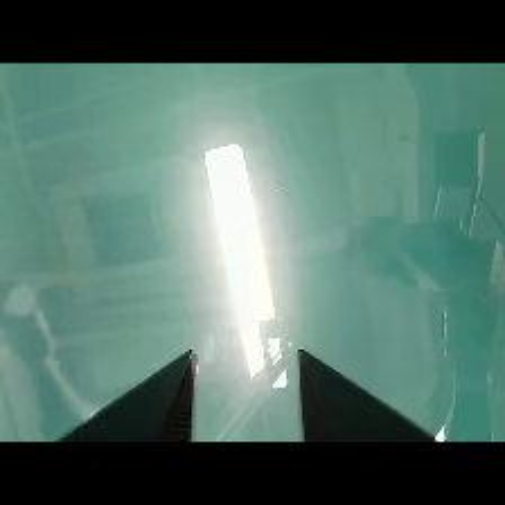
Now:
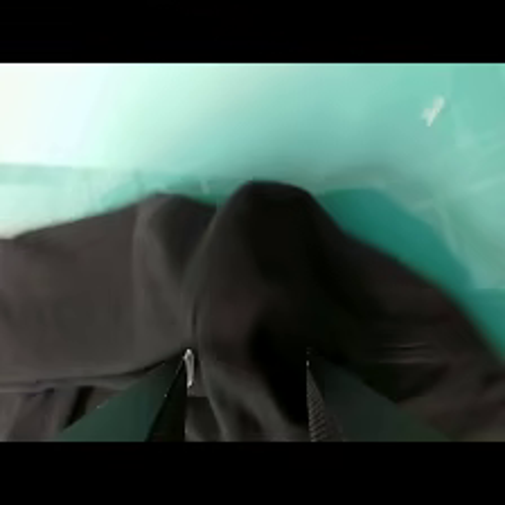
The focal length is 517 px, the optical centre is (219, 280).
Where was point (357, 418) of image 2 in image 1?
on the gripper
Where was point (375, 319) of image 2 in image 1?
out of view
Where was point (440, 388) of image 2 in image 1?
out of view
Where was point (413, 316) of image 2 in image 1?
out of view
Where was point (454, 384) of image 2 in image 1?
out of view
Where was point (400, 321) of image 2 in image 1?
out of view
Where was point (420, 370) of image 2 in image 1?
out of view
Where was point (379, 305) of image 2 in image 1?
out of view
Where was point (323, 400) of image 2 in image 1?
on the gripper
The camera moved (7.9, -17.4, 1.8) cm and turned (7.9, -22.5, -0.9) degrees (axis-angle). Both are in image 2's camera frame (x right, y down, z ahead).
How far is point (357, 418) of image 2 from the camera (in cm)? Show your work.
Same point in image 1: it moves with the camera, so can't triangulate
Depth ~ 11.6 cm
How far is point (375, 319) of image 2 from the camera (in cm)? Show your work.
Same point in image 1: out of view, so can't triangulate
Depth ~ 18.8 cm
